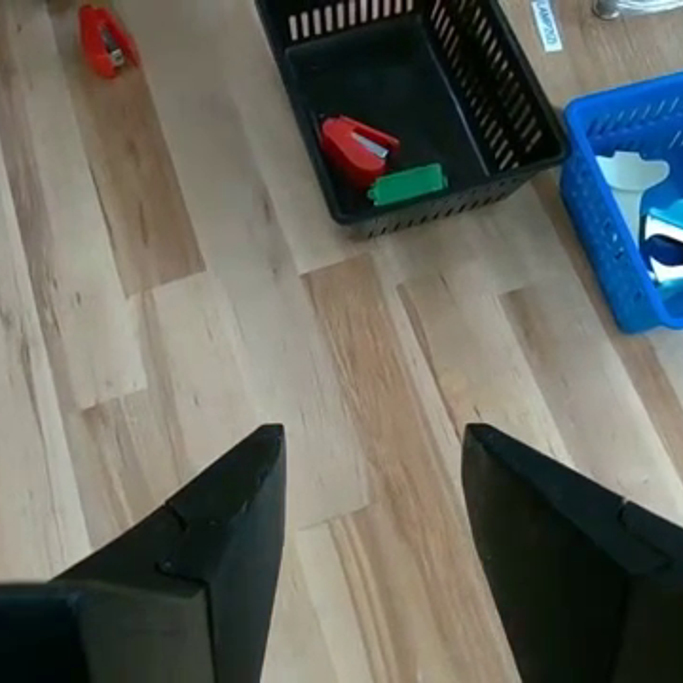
Operator: What is the forward (approach-axis) distance from the jaw tips to the red stapler seen at (357, 141)?
Robot: 23.8cm
Operator: Are the gripper and the red stapler seen at (357, 141) aligned to within 2cm? Reply YES or NO.
Robot: NO
